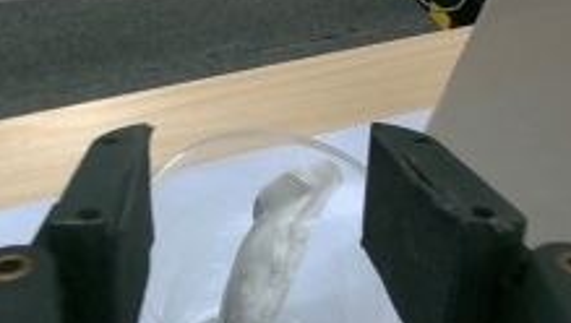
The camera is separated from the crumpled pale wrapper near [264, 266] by 13 cm.
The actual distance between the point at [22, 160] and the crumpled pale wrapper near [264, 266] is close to 20 cm.
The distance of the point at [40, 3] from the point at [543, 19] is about 140 cm.
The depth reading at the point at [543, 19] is 15 cm.
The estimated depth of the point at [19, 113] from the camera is 110 cm.
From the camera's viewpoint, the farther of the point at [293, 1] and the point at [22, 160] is the point at [293, 1].
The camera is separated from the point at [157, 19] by 134 cm.
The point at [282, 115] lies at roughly 32 cm from the camera.
